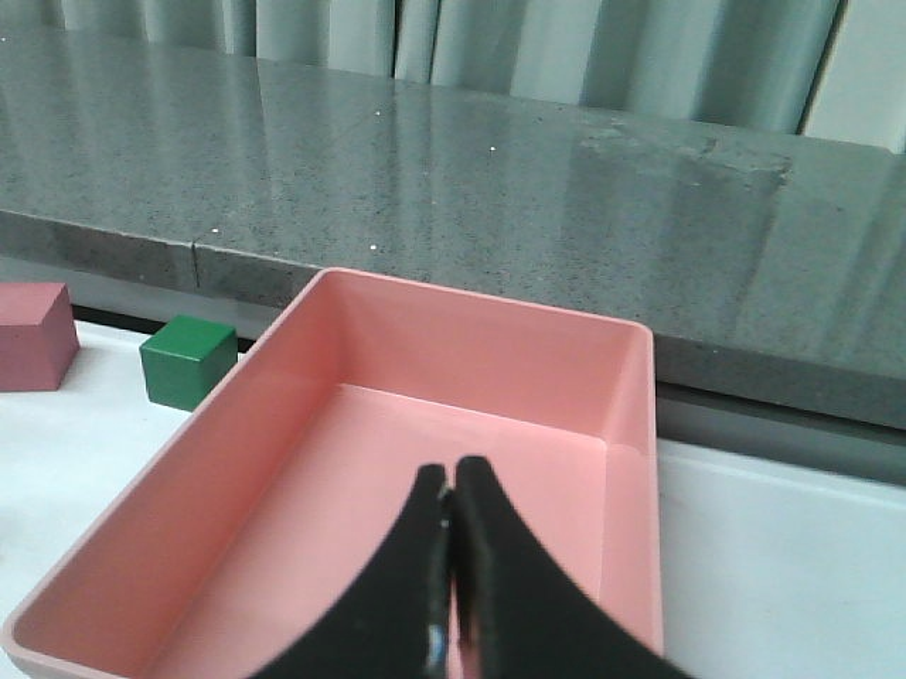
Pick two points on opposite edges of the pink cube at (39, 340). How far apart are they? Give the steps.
Actual span ≈ 8.0 cm
Opposite edges: (39, 283), (39, 389)
Apparent span = 389 - 283 = 106 px
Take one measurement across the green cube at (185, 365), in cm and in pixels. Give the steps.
Actual span ≈ 6.7 cm
Opposite edges: (176, 406), (197, 318)
Apparent span = sqrt((197 - 176)^2 + (406 - 318)^2) = 90 px
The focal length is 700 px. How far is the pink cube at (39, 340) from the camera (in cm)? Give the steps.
Distance from the camera = focal length * actual span / apparent span = 700 * 8.0 / 106 = 52.8 cm
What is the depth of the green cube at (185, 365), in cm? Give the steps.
Distance from the camera = focal length * actual span / apparent span = 700 * 6.7 / 90 = 52.1 cm
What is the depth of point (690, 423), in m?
0.53
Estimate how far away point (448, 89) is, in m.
1.06
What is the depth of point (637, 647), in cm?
6.5
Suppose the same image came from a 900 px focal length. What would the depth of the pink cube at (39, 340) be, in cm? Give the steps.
Distance from the camera = focal length * actual span / apparent span = 900 * 8.0 / 106 = 67.9 cm
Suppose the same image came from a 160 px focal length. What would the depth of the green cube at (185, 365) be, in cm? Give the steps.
Distance from the camera = focal length * actual span / apparent span = 160 * 6.7 / 90 = 11.9 cm
